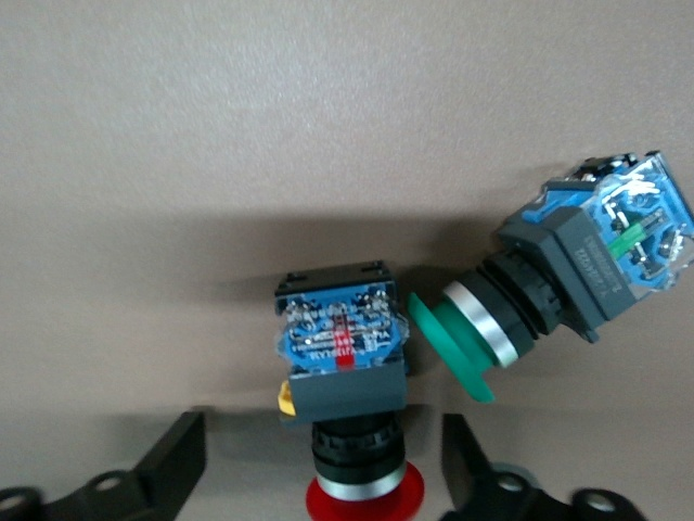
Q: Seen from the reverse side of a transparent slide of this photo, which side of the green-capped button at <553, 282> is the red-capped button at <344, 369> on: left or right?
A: Right.
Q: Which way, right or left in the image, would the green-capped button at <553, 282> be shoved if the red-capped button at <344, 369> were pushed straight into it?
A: Right.
